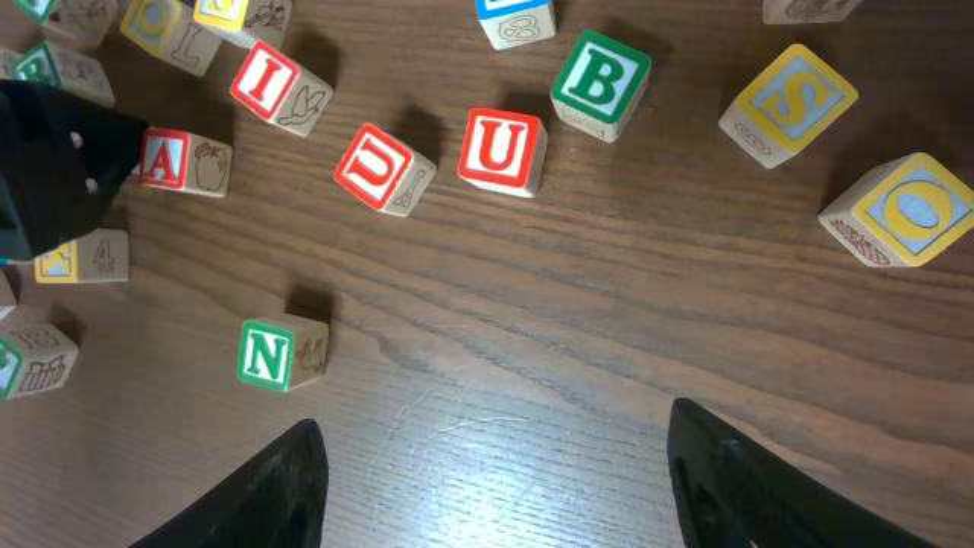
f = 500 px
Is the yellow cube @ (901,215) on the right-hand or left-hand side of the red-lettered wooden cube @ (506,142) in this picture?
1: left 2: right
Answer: 2
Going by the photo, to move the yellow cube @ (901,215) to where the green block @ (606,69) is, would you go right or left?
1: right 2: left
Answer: 2
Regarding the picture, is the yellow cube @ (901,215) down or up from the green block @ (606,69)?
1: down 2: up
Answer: 1
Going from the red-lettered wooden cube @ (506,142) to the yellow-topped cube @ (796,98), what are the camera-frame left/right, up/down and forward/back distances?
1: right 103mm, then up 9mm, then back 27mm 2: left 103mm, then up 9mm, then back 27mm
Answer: 1
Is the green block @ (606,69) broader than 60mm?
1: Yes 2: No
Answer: 2
